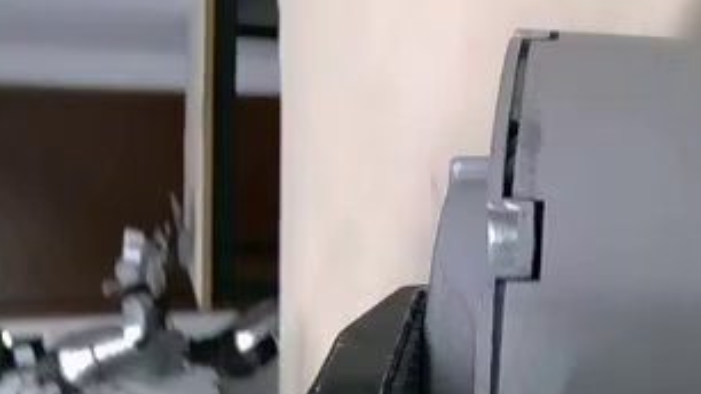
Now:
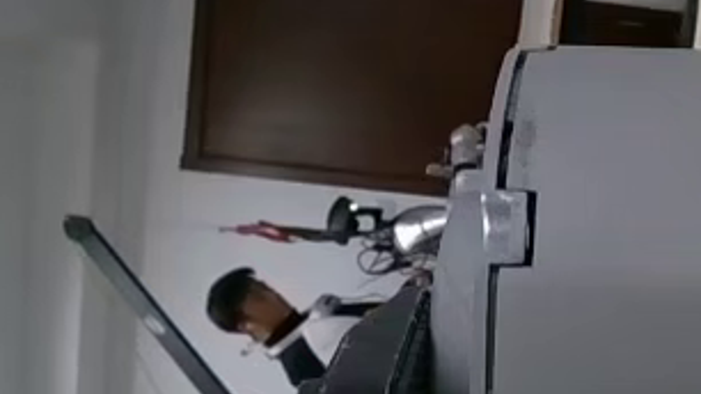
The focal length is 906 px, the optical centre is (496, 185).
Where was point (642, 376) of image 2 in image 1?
moved
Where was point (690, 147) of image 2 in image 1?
moved
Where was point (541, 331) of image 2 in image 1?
moved
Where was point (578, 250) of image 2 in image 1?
moved
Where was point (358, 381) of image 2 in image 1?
on the gripper
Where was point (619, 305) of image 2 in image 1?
moved
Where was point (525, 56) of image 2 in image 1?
on the gripper
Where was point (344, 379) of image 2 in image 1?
on the gripper
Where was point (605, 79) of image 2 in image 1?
on the gripper
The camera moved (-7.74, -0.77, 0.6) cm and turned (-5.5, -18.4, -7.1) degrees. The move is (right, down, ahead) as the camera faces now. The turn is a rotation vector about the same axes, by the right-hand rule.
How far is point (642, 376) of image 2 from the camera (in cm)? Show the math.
Same point in image 1: it moved, so can't triangulate
Depth ≈ 7.4 cm
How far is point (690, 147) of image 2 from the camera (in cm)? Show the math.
Same point in image 1: it moved, so can't triangulate
Depth ≈ 8.5 cm
